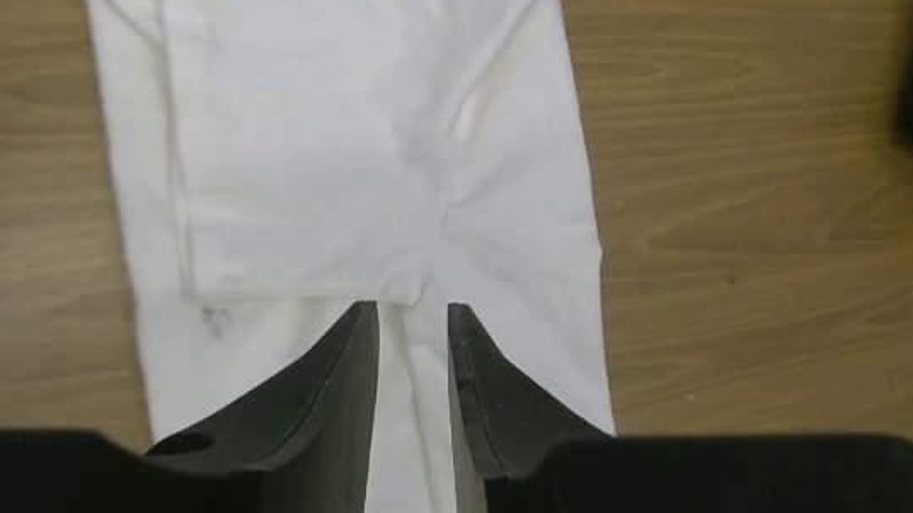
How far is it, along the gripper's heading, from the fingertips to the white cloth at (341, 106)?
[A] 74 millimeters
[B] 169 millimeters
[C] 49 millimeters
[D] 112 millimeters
[B] 169 millimeters

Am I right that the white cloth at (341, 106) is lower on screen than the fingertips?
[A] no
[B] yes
[A] no

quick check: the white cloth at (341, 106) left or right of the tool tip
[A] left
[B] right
[A] left

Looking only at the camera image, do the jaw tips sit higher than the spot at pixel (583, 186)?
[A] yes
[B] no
[B] no

